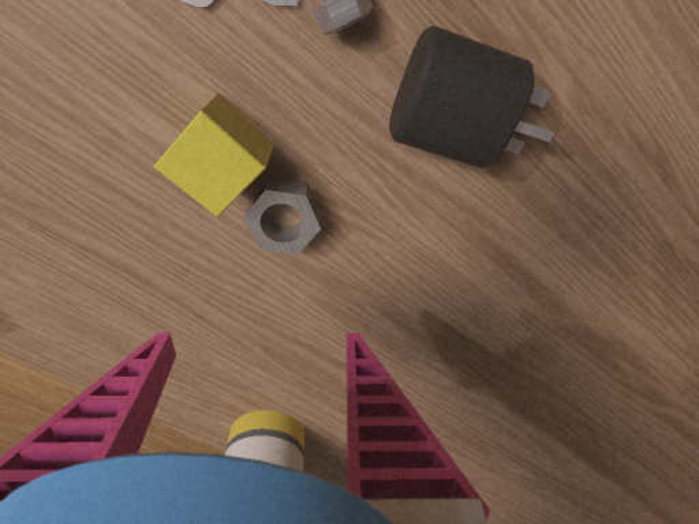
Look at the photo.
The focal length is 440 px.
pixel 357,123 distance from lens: 8.0 in
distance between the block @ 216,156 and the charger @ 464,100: 3.9 in
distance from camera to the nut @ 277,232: 8.7 in
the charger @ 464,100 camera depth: 6.5 in
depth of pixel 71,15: 6.9 in
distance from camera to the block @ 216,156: 6.9 in
